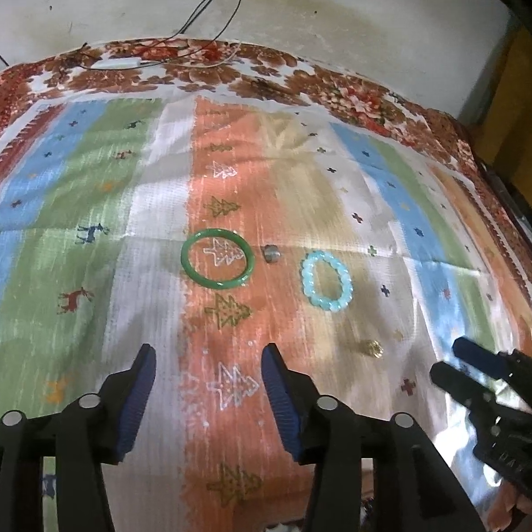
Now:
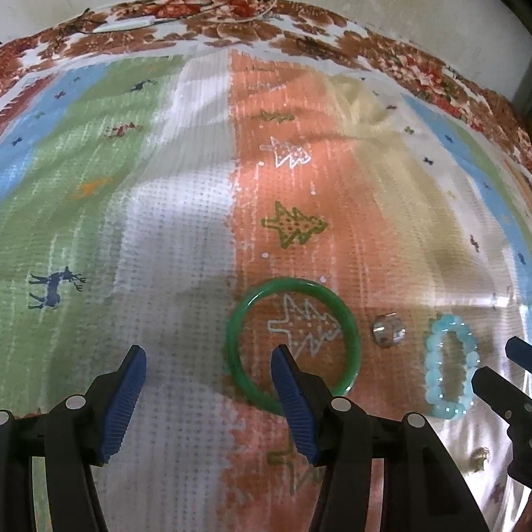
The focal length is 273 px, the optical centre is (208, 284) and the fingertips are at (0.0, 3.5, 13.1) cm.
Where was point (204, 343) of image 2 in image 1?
[171, 256]
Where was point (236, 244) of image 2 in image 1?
[189, 215]
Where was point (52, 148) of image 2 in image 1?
[78, 162]
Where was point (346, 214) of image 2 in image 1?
[252, 201]
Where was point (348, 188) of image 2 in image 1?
[258, 188]
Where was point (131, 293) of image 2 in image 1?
[134, 236]
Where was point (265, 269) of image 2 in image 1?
[203, 226]
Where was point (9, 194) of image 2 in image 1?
[51, 187]
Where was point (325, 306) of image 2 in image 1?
[236, 244]
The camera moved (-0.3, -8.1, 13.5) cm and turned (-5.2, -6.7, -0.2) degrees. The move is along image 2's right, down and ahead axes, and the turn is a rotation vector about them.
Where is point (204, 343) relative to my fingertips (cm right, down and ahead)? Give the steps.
Match in image 1: (171, 256)
Lens distortion: small
Corrected for the turn = (171, 256) rotated by (5.2, 6.7, 0.2) degrees = (203, 231)
Parallax in y = 231 - 343 = -112 px
Pixels from centre = 231 - 284 = -53 px
Depth = (focal length * move down - pixels from centre * move ahead) / parallax = (273 * (-8.1) - (-53) * 13.5) / (-112) = (-2211.3 - (-715.5)) / (-112) = -1495.8 / (-112) = 13.4 cm
Right of the camera = (x - centre x) * depth / focal length = (204 - 208) * 13.4 / 273 = -0.2 cm
Down from the camera = (y - centre y) * depth / focal length = (343 - 284) * 13.4 / 273 = 2.9 cm
From the fingertips = (right, down, depth) - fingertips = (-0.2, 2.9, 13.4) - (0.0, 3.5, 13.1) = (-0.2, -0.6, 0.3) cm
Between the fingers? yes
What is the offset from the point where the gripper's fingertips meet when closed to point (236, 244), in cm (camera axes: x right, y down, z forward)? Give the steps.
Match in image 1: (189, 215)
Lens distortion: small
Corrected for the turn = (189, 215) rotated by (5.2, 6.7, 0.2) degrees = (221, 188)
Parallax in y = 188 - 244 = -56 px
Pixels from centre = 188 - 284 = -96 px
Depth = (focal length * move down - pixels from centre * move ahead) / parallax = (273 * (-8.1) - (-96) * 13.5) / (-56) = (-2211.3 - (-1296)) / (-56) = -915.3 / (-56) = 16.3 cm
Right of the camera = (x - centre x) * depth / focal length = (236 - 208) * 16.3 / 273 = 1.7 cm
Down from the camera = (y - centre y) * depth / focal length = (244 - 284) * 16.3 / 273 = -2.4 cm
From the fingertips = (right, down, depth) - fingertips = (1.7, -2.4, 16.3) - (0.0, 3.5, 13.1) = (1.7, -5.9, 3.2) cm
Between the fingers? no
